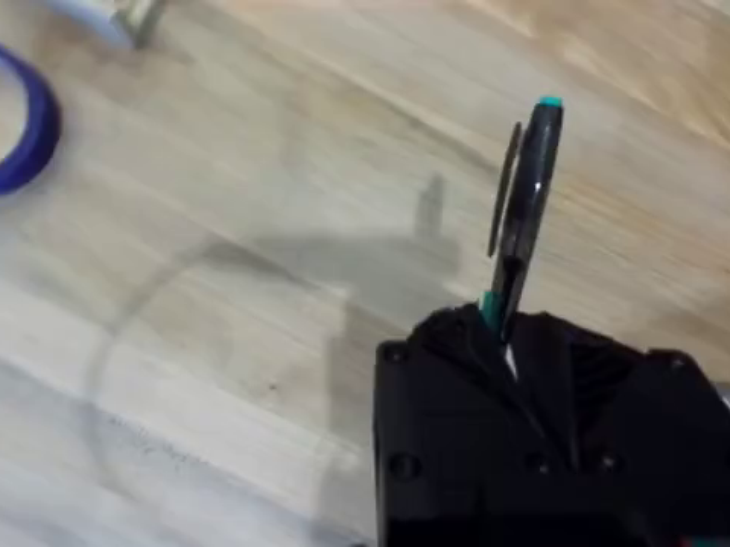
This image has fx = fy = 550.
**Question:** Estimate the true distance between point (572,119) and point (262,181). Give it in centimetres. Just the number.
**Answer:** 22.8

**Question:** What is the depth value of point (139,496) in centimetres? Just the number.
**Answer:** 37.0

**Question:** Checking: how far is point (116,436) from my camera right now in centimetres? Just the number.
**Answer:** 37.1

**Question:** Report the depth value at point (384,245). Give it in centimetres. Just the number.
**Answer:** 39.0

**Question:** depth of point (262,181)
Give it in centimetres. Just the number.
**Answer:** 38.7

